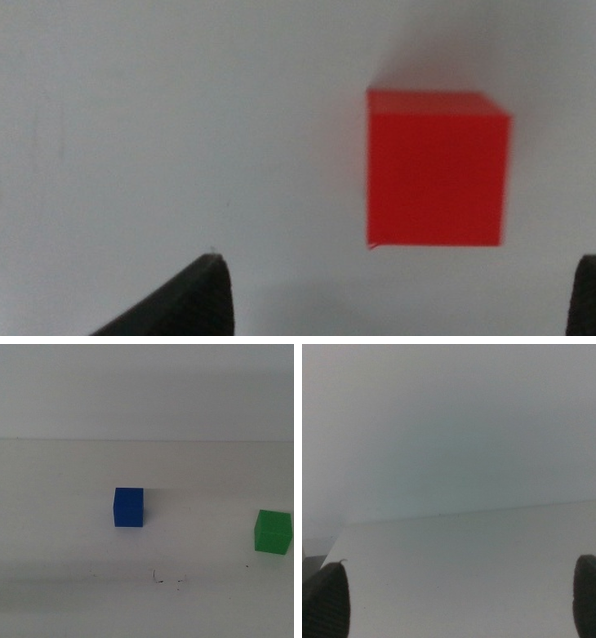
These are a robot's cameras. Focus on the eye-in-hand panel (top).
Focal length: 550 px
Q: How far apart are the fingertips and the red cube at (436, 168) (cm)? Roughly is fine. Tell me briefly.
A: Estimated at 7 centimeters.
